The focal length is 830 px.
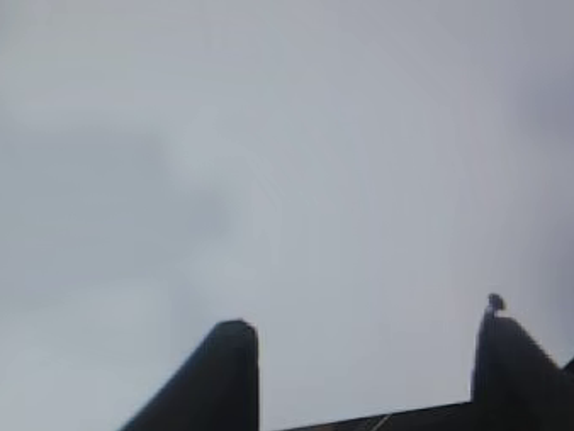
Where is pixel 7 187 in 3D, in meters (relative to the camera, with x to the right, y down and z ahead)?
(-0.110, -0.012, 0.342)

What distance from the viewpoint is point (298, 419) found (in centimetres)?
33.4

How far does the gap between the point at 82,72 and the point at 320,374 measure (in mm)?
155

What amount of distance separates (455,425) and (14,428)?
2.547 feet

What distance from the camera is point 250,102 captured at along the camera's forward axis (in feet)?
1.125

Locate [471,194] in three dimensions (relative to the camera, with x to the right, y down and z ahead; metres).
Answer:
(0.076, -0.009, 0.340)

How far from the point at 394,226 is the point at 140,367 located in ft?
0.375

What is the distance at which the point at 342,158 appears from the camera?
0.341 metres

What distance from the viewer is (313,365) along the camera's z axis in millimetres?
336

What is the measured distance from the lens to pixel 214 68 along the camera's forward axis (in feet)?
1.128

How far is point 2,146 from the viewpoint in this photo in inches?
13.49

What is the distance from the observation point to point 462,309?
0.337 metres

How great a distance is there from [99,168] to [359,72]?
0.112m

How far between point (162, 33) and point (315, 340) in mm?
140

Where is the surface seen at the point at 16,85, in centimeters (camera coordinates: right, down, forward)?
(-10.8, -5.3, 34.4)

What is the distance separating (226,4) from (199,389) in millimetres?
270

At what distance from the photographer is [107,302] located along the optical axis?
13.32 inches

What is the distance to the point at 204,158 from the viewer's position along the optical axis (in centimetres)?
34.2
